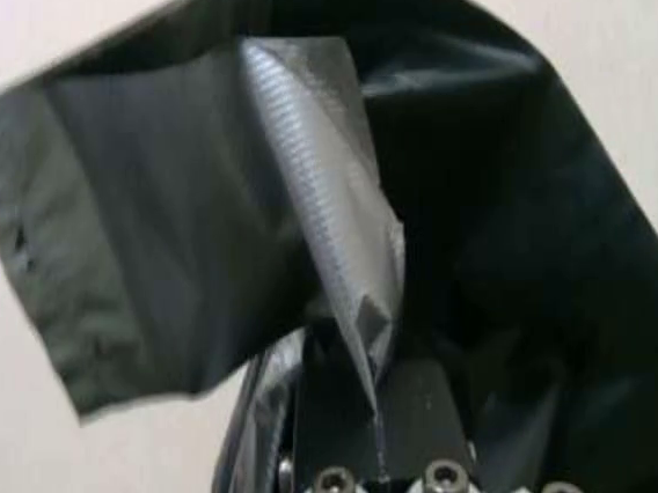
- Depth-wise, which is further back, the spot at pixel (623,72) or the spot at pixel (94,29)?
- the spot at pixel (94,29)
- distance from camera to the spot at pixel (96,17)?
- 41.4 cm
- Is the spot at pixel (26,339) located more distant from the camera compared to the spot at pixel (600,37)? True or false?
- true
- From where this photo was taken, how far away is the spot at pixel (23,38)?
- 46.3 cm
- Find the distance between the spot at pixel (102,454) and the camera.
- 41.8 cm
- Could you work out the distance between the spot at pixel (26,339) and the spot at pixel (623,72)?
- 44.8 cm
